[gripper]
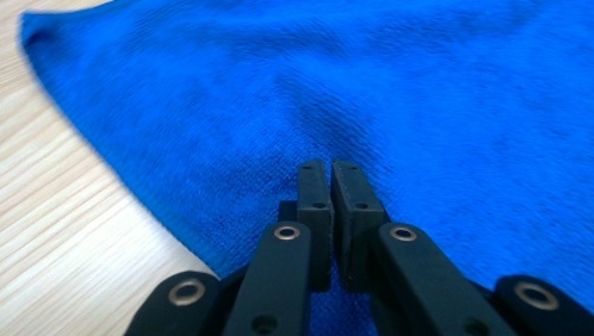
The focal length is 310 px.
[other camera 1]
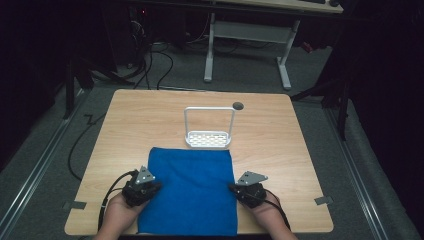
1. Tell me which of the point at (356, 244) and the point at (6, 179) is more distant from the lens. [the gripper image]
point at (6, 179)
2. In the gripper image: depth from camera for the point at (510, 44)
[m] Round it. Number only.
0.17
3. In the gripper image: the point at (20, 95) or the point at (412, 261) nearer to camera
point at (412, 261)
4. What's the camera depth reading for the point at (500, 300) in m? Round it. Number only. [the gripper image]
0.06
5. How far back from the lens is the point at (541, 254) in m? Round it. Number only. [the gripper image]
0.11
